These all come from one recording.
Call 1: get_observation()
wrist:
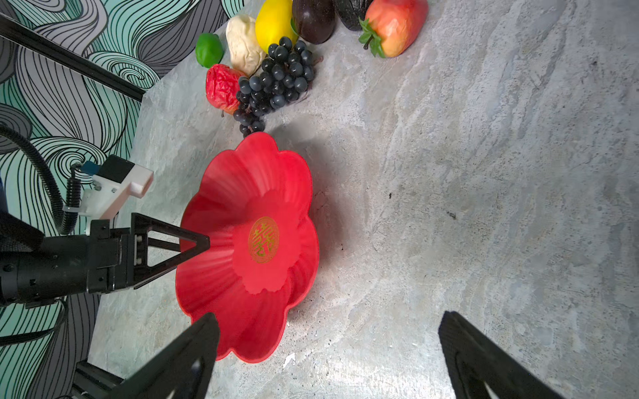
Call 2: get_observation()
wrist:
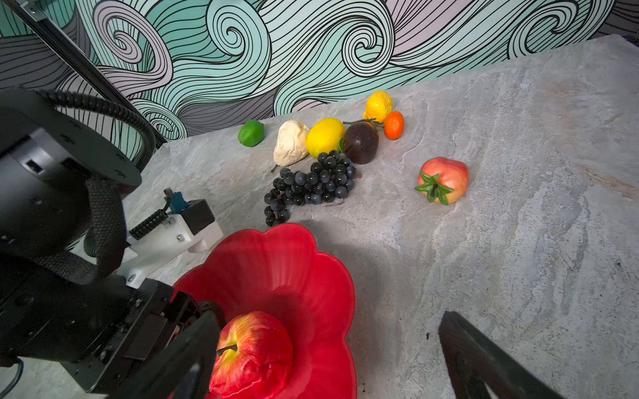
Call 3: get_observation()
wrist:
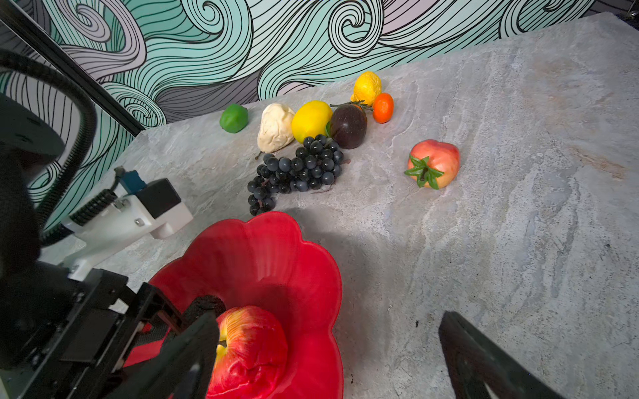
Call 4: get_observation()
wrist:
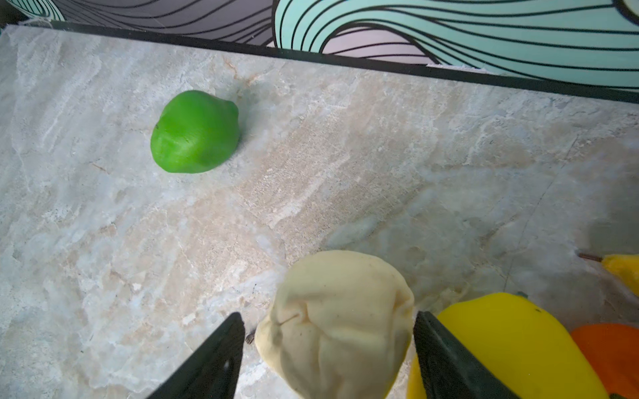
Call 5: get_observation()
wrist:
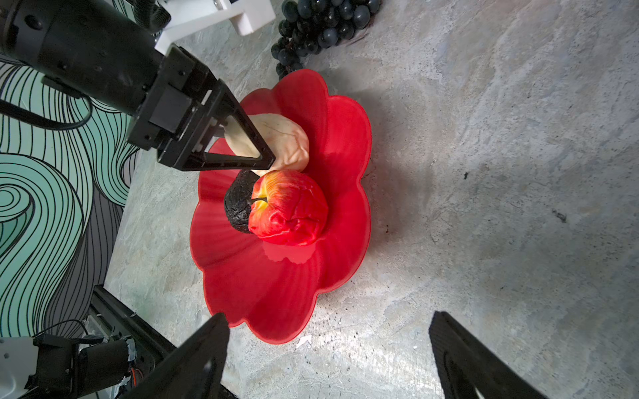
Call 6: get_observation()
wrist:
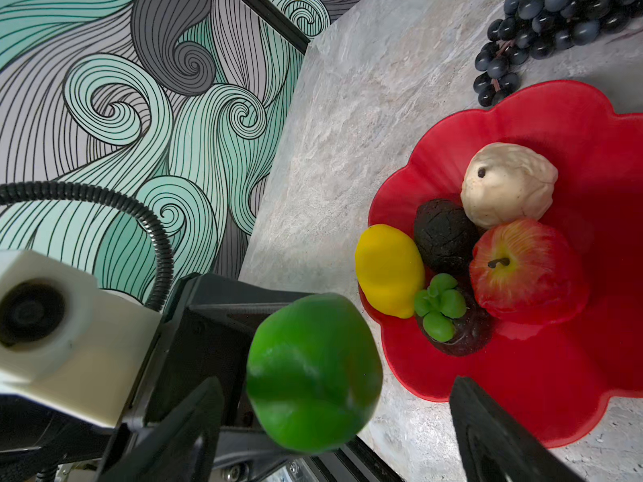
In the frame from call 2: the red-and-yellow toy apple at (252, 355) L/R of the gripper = left
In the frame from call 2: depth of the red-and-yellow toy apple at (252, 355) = 19.7 cm
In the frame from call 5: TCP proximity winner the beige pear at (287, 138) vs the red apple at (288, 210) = the red apple
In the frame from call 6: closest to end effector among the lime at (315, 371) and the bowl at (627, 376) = the lime
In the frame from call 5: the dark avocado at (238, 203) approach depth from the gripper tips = 15.6 cm
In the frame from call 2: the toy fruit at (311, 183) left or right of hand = left
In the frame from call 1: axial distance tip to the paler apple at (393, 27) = 22.1 cm
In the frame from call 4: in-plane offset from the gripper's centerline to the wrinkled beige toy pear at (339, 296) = right: 0.5 cm, up: 1.2 cm
